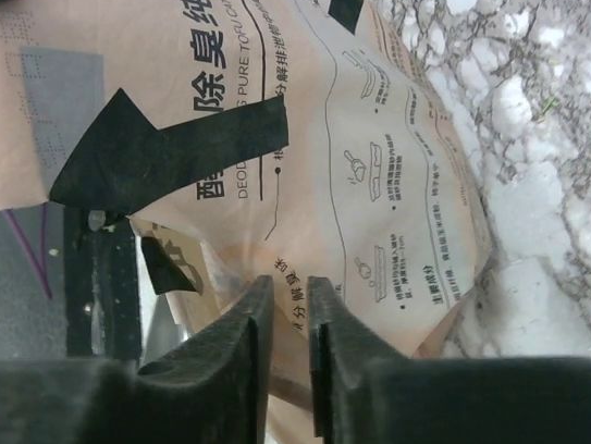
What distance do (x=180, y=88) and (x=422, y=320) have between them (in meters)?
0.133

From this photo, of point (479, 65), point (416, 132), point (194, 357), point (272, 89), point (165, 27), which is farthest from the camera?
point (479, 65)

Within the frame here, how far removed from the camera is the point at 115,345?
1.446 feet

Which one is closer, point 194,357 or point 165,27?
point 194,357

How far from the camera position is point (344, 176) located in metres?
0.163

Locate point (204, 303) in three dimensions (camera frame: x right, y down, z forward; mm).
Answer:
(-28, 25, 134)

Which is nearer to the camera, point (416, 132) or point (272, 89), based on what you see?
point (272, 89)

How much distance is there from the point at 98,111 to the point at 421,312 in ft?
0.473

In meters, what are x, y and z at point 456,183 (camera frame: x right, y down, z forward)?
(0.079, -0.019, 0.207)

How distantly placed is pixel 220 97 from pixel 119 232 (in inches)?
14.99

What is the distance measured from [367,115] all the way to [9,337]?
0.588 meters

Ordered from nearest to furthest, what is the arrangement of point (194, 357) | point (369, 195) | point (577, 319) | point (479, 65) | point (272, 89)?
point (194, 357), point (272, 89), point (369, 195), point (577, 319), point (479, 65)

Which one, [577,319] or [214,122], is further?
[577,319]

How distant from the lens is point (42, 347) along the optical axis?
51.3 cm

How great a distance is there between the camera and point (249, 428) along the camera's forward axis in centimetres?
7.9

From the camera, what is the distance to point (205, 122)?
0.412 feet

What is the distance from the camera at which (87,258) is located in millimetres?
487

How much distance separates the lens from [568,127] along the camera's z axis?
0.245 metres

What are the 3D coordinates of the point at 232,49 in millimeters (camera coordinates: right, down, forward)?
(-19, -53, 132)

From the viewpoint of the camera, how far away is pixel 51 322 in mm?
511

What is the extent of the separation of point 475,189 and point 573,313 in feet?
0.286

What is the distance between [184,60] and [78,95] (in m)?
0.032

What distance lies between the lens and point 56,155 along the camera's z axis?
0.312ft
